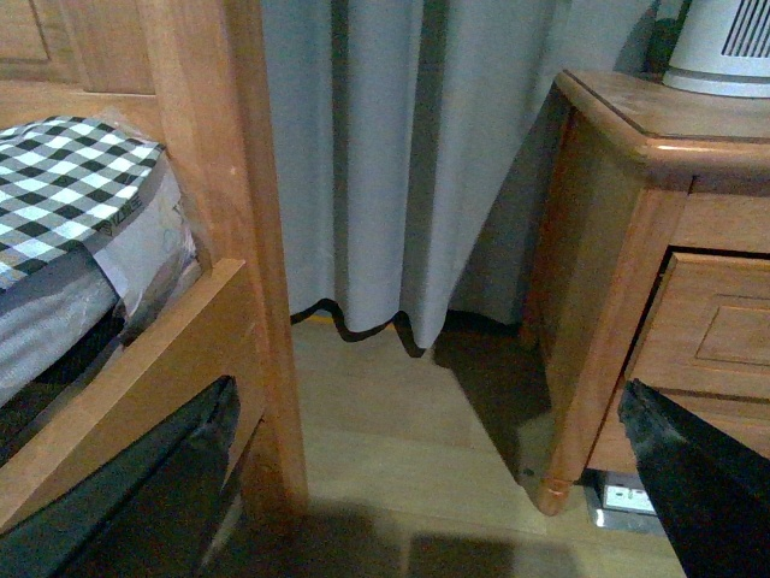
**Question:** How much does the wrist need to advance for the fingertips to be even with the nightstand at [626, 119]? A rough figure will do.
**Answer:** Approx. 340 millimetres

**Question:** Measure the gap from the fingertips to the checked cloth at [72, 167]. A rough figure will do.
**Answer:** Approx. 295 millimetres

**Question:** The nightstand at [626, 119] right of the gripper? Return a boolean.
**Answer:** True

